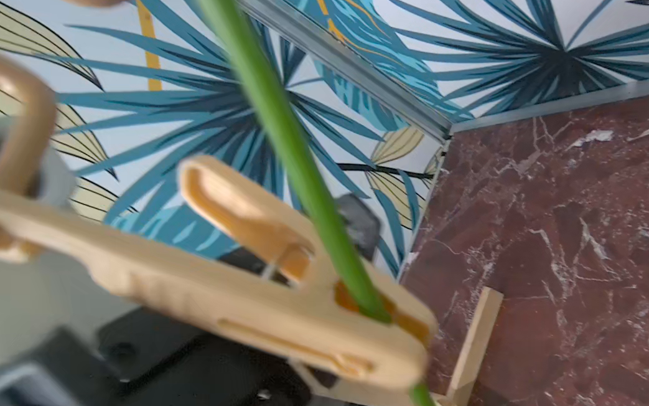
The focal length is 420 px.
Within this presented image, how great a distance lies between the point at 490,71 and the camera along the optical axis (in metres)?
0.546

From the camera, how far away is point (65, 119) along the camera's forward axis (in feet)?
1.999

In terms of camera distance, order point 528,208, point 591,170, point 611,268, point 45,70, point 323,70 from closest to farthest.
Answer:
1. point 611,268
2. point 591,170
3. point 528,208
4. point 45,70
5. point 323,70

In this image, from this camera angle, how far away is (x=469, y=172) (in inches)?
23.87

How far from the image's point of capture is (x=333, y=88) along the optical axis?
716 mm

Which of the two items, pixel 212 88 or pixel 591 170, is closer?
pixel 591 170

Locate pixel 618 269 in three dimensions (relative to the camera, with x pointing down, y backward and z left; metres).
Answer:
(0.054, -0.330, -0.264)

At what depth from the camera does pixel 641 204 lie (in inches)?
13.20

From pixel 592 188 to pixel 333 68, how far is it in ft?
1.441

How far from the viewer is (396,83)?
71.4cm

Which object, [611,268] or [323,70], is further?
[323,70]

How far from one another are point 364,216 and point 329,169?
0.579 m

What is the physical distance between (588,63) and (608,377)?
317 millimetres

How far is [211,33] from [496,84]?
398 mm

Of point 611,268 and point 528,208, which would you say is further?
point 528,208

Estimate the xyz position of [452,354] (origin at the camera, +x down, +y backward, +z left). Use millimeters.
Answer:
(174, -485, -158)

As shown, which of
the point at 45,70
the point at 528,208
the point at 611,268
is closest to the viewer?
the point at 611,268

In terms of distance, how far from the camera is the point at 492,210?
20.68 inches

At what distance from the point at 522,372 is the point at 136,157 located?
0.545 m

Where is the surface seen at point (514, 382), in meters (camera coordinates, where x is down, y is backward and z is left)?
(0.171, -0.385, -0.193)

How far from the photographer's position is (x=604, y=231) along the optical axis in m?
0.359

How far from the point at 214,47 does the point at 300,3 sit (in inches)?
5.16

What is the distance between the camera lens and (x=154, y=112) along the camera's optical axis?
0.639m
